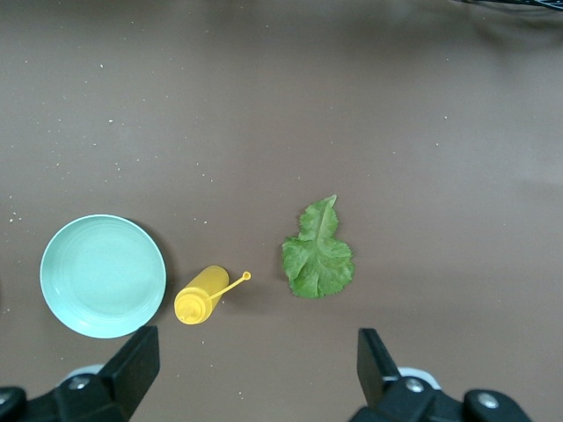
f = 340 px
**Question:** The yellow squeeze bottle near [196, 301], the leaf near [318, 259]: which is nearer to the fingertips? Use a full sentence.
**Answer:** The hand is nearer to either the yellow squeeze bottle near [196, 301] or the leaf near [318, 259], and that one is the yellow squeeze bottle.

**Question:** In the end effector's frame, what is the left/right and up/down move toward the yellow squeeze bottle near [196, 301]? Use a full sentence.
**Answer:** The sideways and vertical offset from the gripper's axis to the yellow squeeze bottle near [196, 301] is 3.6 inches to the left and 2.9 inches down.

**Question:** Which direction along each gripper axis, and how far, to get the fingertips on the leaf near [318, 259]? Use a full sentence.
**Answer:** In gripper coordinates, the offset from the fingertips to the leaf near [318, 259] is 2.7 inches to the right, 2.3 inches down and 14.6 inches forward.

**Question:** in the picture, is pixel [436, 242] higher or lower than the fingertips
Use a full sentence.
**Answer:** Pixel [436, 242] is higher in the picture.

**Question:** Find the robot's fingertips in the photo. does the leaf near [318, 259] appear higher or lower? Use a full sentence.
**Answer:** In the photo, the leaf near [318, 259] appears higher than the robot's fingertips.

